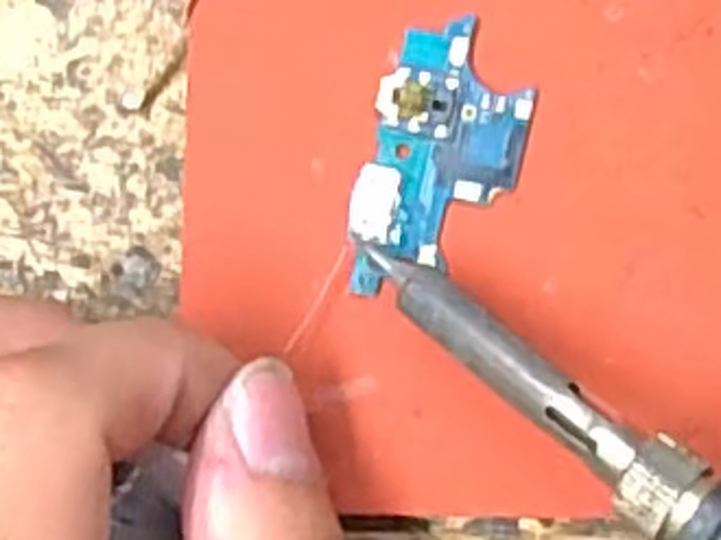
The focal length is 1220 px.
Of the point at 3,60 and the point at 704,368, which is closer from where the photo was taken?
the point at 704,368

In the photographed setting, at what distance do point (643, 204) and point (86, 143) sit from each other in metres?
0.10

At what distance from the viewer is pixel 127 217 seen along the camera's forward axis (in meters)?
0.21

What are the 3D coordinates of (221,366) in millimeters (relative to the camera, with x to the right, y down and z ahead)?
(-20, 13, 177)

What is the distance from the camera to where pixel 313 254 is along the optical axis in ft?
0.65

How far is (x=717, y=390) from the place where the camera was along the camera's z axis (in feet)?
0.62

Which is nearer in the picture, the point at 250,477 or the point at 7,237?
the point at 250,477

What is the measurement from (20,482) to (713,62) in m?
0.12

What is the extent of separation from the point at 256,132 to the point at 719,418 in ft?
0.28

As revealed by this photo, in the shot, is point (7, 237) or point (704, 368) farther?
point (7, 237)

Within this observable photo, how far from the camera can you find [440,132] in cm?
19.4

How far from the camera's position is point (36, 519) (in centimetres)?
14.9

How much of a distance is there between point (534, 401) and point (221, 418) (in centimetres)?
4.4

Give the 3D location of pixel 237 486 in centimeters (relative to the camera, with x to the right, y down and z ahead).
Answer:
(-1.7, 3.0, 17.3)

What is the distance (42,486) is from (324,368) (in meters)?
0.06

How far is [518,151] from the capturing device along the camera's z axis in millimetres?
194

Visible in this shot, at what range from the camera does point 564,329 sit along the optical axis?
192 mm

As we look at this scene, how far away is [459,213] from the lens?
0.20 m

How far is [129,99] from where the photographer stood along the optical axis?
0.21 m

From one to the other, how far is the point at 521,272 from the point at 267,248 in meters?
0.04

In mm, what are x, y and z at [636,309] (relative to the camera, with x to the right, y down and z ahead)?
(44, 6, 191)
